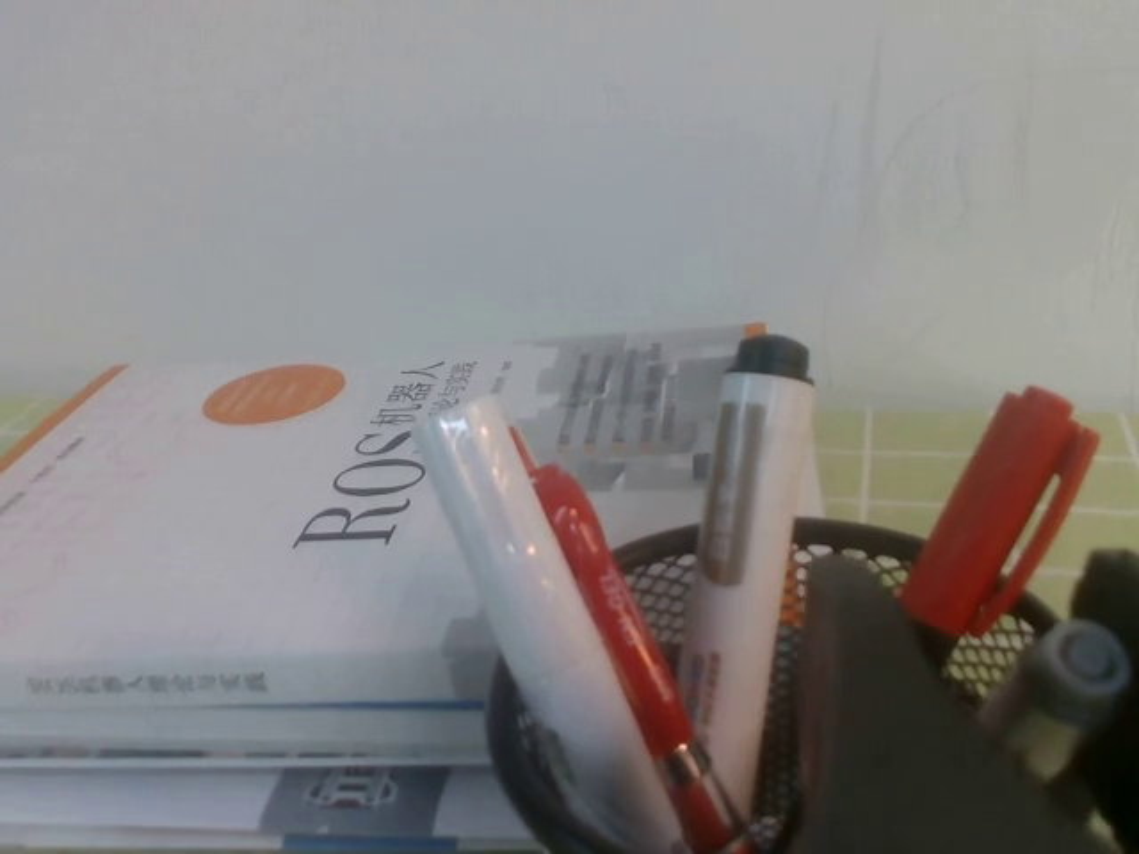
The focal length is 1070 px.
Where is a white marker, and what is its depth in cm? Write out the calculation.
Pixel: (766, 431)
Endpoints: (698, 560), (784, 573)
Span in the image = sqrt((784 - 698)**2 + (573 - 560)**2) = 87 px
True span ~ 1.6 cm
Distance from the camera = focal length * true span / span in the image = 1070 * 1.6 / 87 = 19.7 cm
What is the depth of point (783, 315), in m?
0.48
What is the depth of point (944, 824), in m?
0.07
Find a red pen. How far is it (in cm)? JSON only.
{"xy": [714, 826], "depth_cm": 16.0}
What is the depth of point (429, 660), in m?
0.25
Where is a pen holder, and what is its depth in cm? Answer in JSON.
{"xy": [659, 561], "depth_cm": 21.3}
